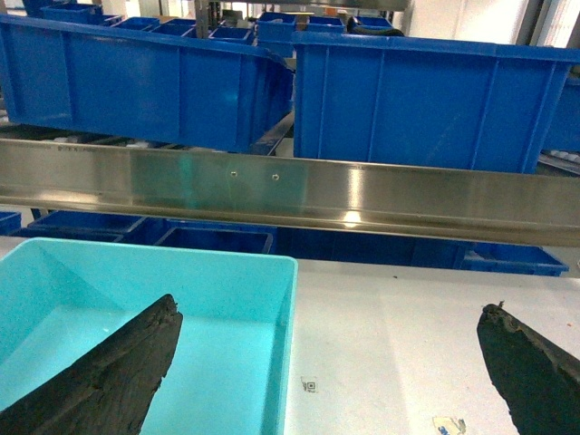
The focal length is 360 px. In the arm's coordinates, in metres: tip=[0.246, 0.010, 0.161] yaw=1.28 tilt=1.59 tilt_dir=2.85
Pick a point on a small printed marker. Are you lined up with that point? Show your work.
Small printed marker: pixel (310, 385)
Spot straight below the gripper: below the image
Offset right in the image: about 0.014 m
Offset up in the image: about 0.176 m
Image right, in the arm's axes = (cos(yaw), sin(yaw)) = (cos(1.28), sin(1.28)) = (0.287, 0.958)
Image up, in the arm's axes = (-sin(yaw), cos(yaw)) = (-0.958, 0.287)
Move = offset right * image right + offset up * image up = 0.014 * (0.287, 0.958) + 0.176 * (-0.958, 0.287) = (-0.165, 0.064) m
Goal = tip + move = (0.246, 0.010) + (-0.165, 0.064) = (0.081, 0.074) m
Length of the move = sqrt((-0.165)^2 + 0.064^2) = 0.177 m
Lined up (within 0.02 m)? 0.177 >= 0.02, so no
